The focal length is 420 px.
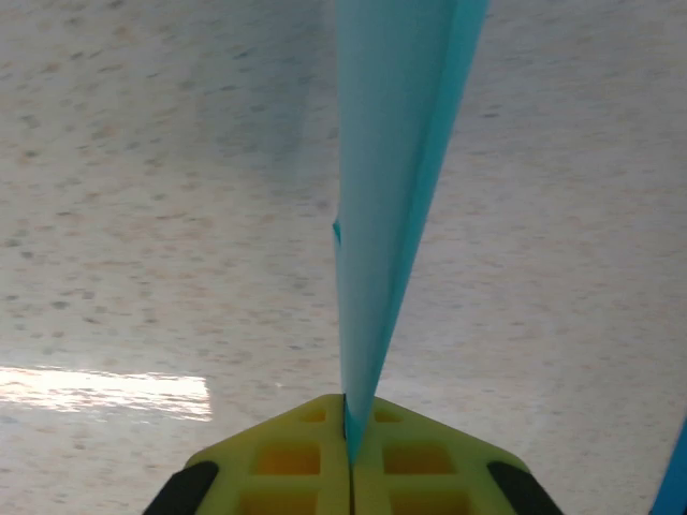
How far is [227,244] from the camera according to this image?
178 mm

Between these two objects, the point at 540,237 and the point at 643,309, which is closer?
the point at 540,237

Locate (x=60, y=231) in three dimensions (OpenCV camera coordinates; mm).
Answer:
(-104, -11, 152)

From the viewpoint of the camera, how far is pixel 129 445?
180 mm

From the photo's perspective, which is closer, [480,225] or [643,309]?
[480,225]

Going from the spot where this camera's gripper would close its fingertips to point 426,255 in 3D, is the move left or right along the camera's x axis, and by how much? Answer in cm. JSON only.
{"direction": "right", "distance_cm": 4.1}

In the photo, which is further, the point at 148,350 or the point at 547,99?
the point at 547,99

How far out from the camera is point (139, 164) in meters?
0.158

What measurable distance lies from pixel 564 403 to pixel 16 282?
32.7 centimetres

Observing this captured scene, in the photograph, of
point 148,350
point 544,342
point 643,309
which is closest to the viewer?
point 148,350

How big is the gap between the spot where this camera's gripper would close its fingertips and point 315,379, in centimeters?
12.1

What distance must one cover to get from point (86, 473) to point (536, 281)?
25.4 cm

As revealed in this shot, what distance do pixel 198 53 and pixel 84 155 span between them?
0.184 ft

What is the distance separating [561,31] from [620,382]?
10.18 inches

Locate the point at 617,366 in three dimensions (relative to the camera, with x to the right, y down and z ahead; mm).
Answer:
(207, 79, 316)

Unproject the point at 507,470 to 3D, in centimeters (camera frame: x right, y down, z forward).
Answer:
(2.3, 3.0, 6.0)

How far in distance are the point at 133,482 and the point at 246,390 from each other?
0.062 m

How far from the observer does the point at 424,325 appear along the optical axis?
23.1cm

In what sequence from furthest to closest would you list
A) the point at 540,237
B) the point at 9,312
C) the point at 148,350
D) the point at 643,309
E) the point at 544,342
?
1. the point at 643,309
2. the point at 544,342
3. the point at 540,237
4. the point at 148,350
5. the point at 9,312

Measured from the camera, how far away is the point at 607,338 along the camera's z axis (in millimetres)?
303

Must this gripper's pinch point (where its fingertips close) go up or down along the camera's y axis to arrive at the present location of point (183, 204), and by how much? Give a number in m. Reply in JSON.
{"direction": "up", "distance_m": 0.058}

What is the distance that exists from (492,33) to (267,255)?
155 millimetres

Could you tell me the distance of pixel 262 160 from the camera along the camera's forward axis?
176mm

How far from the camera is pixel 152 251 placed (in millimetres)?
167

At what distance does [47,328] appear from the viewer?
0.157 metres

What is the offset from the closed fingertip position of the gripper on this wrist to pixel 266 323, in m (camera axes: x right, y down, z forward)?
(-0.037, -0.006, 0.100)

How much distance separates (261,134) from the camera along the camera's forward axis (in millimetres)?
173
